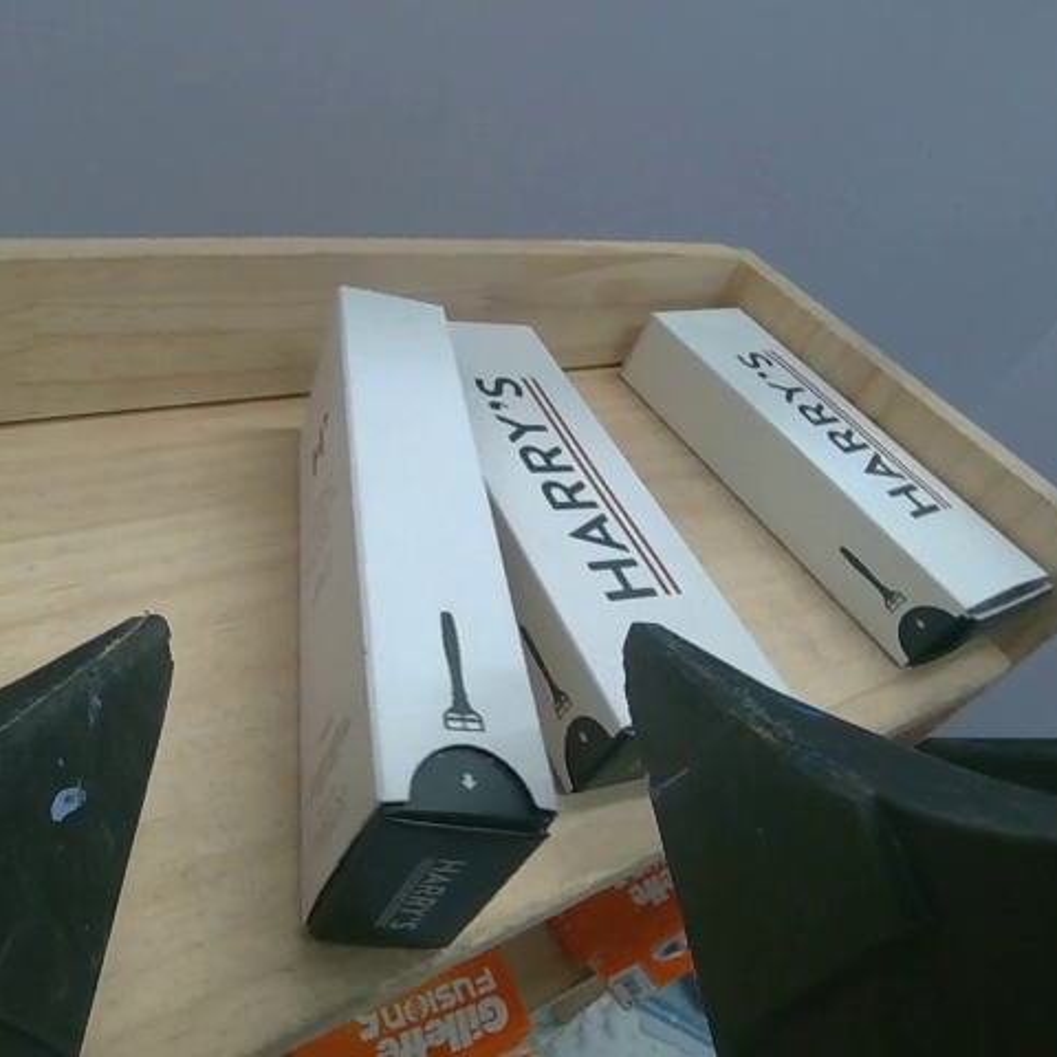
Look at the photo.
Please tell me how long the box seen at x=901, y=551 is. In centimetres, please.
around 16.6 centimeters
I want the one farther from the camera, the box seen at x=901, y=551 or the orange pack seen at x=472, y=1014.
the orange pack
The orange pack seen at x=472, y=1014 and the box seen at x=901, y=551: distance (centimetres)?
around 25.0 centimeters
